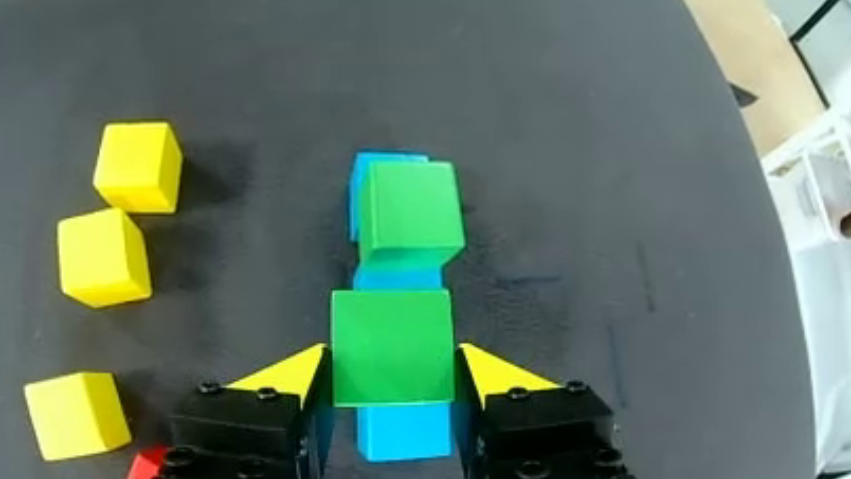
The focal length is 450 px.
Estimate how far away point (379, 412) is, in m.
0.138
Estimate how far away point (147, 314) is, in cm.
15.9
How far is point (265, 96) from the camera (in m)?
0.217
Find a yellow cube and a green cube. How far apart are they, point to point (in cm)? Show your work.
Yellow cube: at (79, 420), depth ≈ 10.9 cm
Green cube: at (392, 342), depth ≈ 10.3 cm
Difference across the image ≈ 12.0 cm
Depth difference = 10.9 - 10.3 = 0.6 cm
Total distance = √(difference across the image² + depth difference²) = √(12.0² + 0.6²) = 12.0 cm
